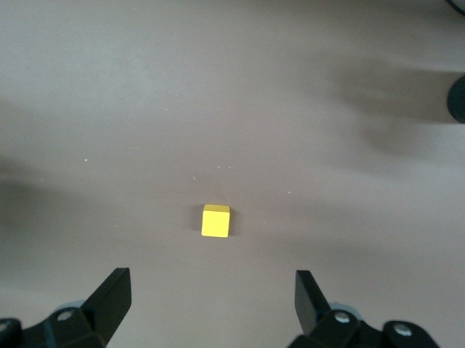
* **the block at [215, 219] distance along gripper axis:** 36.0 cm
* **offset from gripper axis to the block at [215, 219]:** Left 2.1 cm, down 6.5 cm
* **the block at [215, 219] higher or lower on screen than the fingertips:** Higher
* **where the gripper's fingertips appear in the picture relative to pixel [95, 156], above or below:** Below
